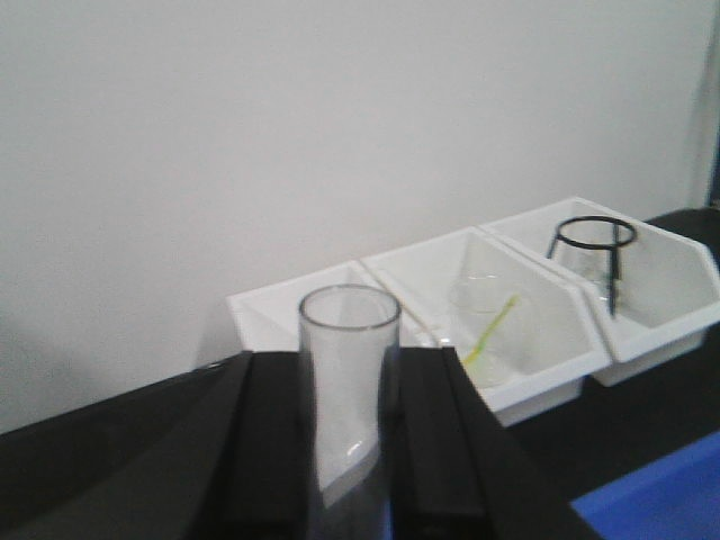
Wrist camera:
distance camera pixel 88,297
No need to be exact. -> 61 centimeters or so.
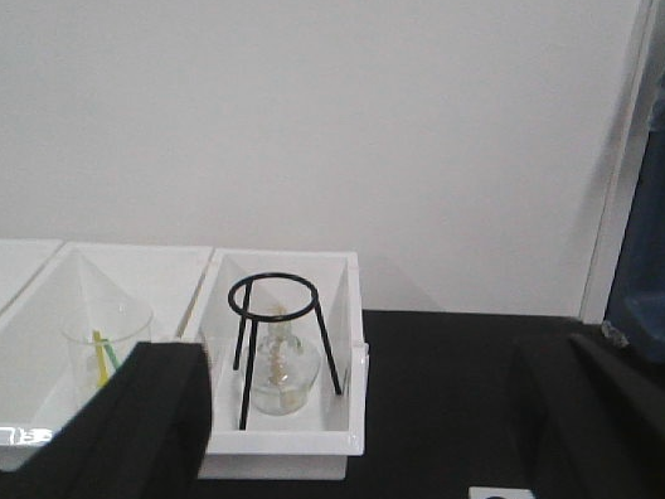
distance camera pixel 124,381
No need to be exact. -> 10 centimeters or so.
